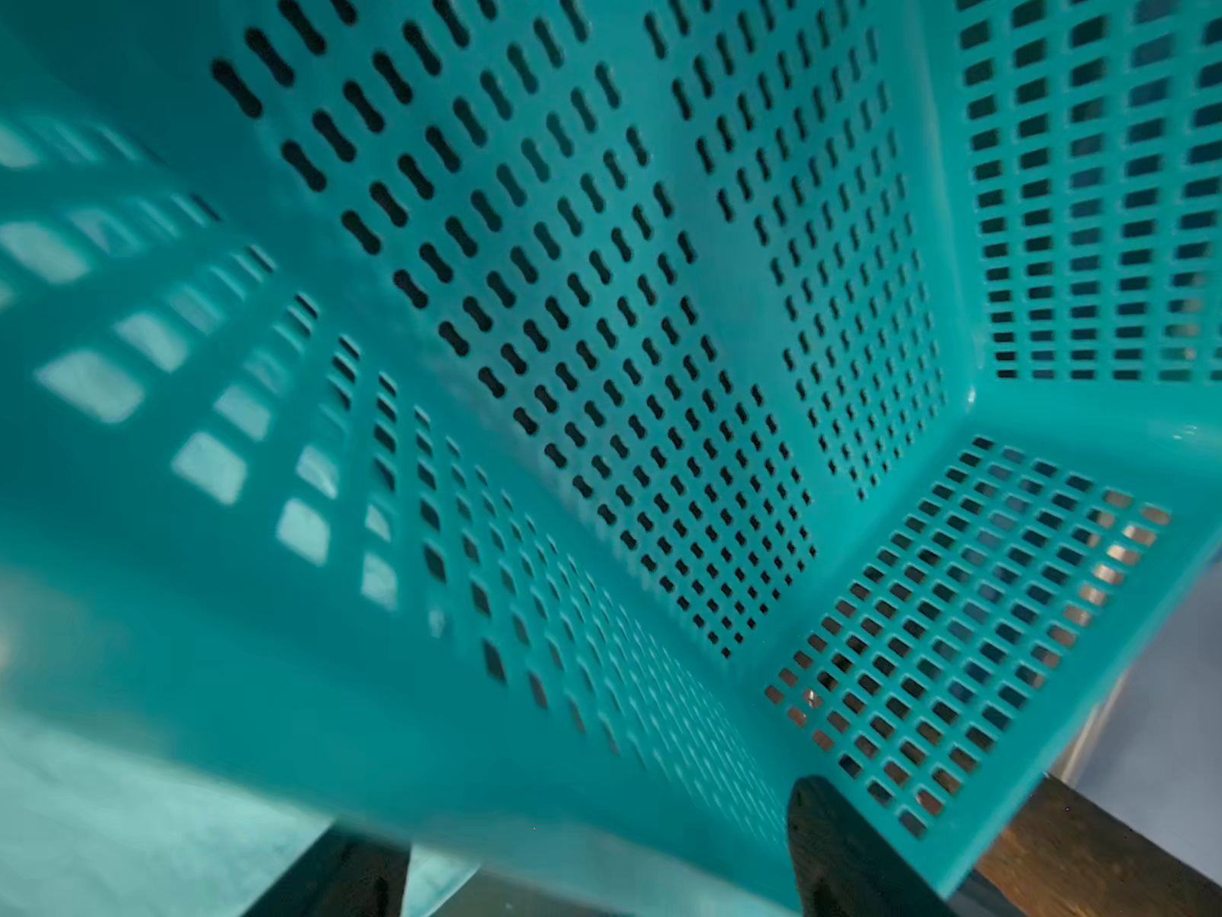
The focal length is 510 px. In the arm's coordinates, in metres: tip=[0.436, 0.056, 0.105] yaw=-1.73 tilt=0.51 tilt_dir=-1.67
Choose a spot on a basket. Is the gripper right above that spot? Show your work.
Basket: pixel (557, 422)
Going straight down, the gripper lands at: (477, 548)
Gap right in the image ≈ 0.028 m
Gap up in the image ≈ 0.034 m
Image right, in the arm's axes = (cos(yaw), sin(yaw)) = (cos(-1.73), sin(-1.73)) = (-0.159, -0.987)
Image up, in the arm's axes = (-sin(yaw), cos(yaw)) = (0.987, -0.159)
Move = gap right · image right + gap up · image up = 0.028 · (-0.159, -0.987) + 0.034 · (0.987, -0.159) = (0.029, -0.033) m
New position = tip + move = (0.436, 0.056) + (0.029, -0.033) = (0.465, 0.023) m
Distance to move = √(0.029² + (-0.033)²) = 0.044 m
Lined up (within 0.02 m)? 0.044 ≥ 0.02, so no
